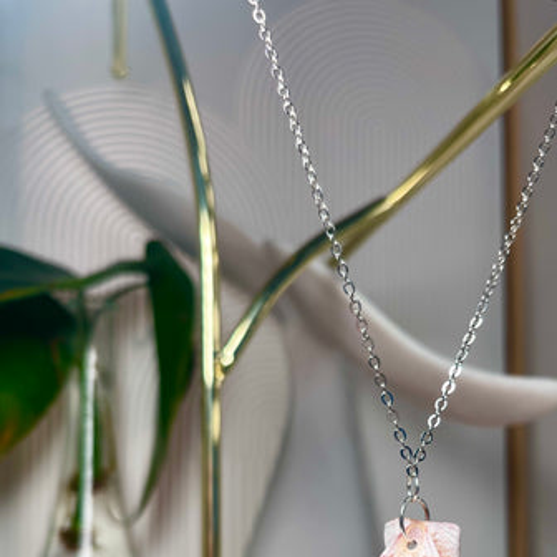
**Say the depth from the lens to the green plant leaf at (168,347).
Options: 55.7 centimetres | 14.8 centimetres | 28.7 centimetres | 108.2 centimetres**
55.7 centimetres

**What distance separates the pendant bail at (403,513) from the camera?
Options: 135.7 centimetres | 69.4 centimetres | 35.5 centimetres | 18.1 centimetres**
35.5 centimetres

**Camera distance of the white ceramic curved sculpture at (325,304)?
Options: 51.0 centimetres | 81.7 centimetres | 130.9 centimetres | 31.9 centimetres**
51.0 centimetres

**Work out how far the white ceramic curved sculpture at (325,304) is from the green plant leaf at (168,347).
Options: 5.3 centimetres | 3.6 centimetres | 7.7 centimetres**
7.7 centimetres

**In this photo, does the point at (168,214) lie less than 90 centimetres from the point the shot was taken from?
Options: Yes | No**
Yes

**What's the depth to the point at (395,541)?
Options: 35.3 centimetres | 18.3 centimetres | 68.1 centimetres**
35.3 centimetres

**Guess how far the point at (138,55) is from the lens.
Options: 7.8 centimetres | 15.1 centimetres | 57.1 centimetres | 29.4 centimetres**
57.1 centimetres

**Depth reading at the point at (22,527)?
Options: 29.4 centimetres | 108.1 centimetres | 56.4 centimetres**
56.4 centimetres

